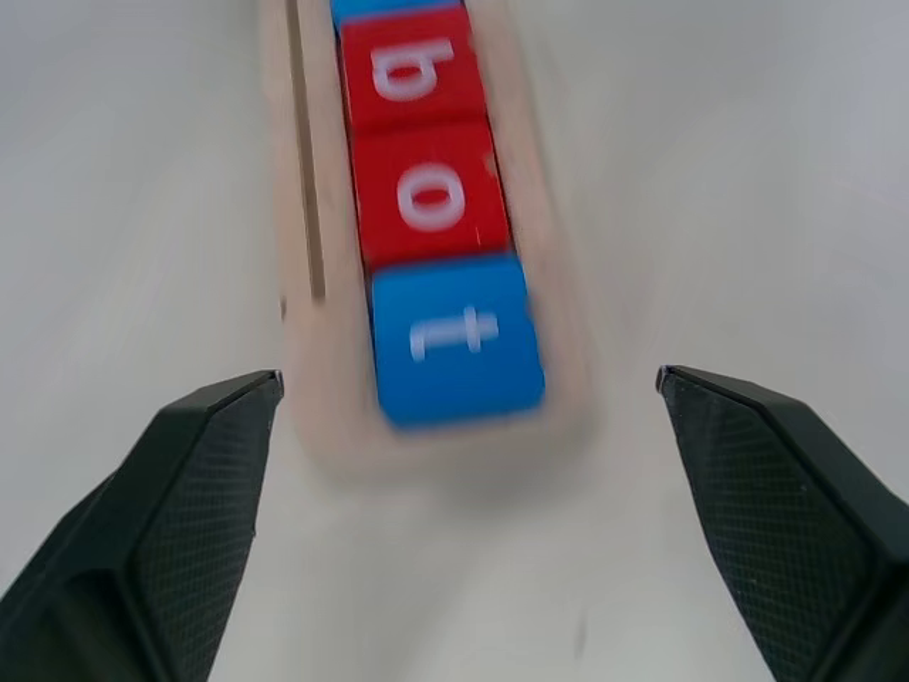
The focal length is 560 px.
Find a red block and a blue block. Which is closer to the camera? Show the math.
Red block: pixel (412, 71), depth ≈ 12.9 cm
Blue block: pixel (452, 326), depth ≈ 10.9 cm
Comparison: 10.9 < 12.9
Closer to the camera: blue block
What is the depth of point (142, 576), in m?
0.057
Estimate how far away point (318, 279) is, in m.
0.120
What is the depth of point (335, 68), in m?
0.136
